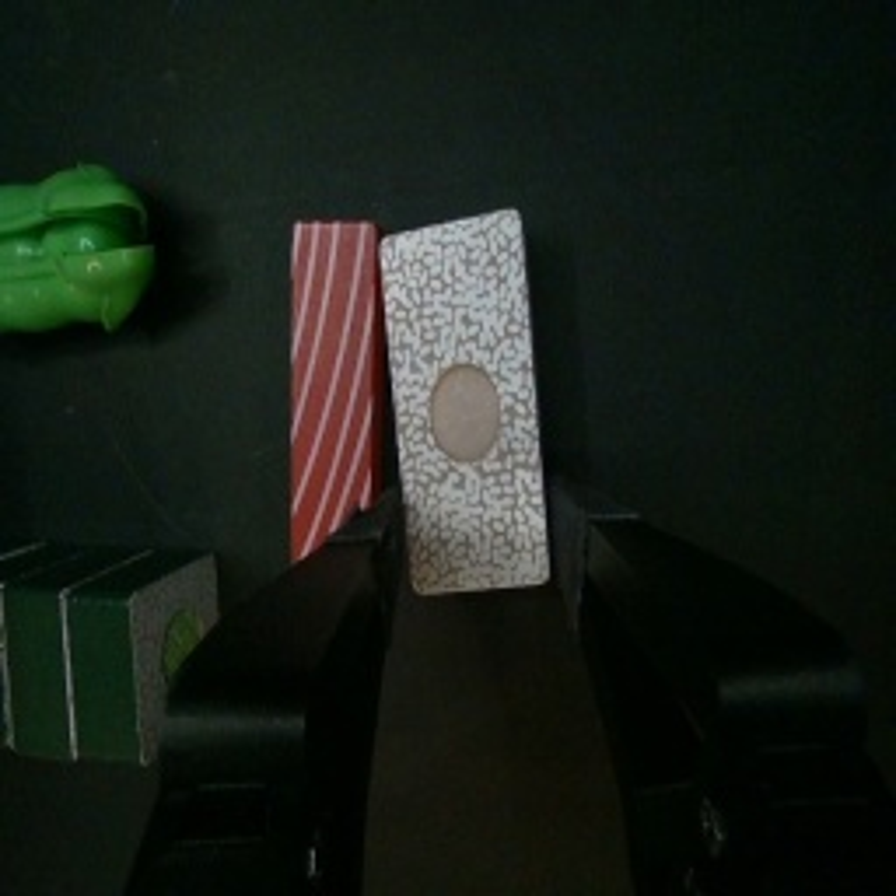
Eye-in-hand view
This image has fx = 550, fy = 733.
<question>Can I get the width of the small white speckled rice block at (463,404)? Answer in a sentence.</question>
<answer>From the image, the width of the small white speckled rice block at (463,404) is estimated at 3.5 cm.</answer>
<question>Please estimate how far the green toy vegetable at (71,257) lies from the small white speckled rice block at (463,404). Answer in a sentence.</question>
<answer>The distance from the green toy vegetable at (71,257) to the small white speckled rice block at (463,404) is 11.0 cm.</answer>
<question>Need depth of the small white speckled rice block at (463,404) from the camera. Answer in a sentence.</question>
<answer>From the viewpoint of this photo, the small white speckled rice block at (463,404) is 13.9 cm away.</answer>
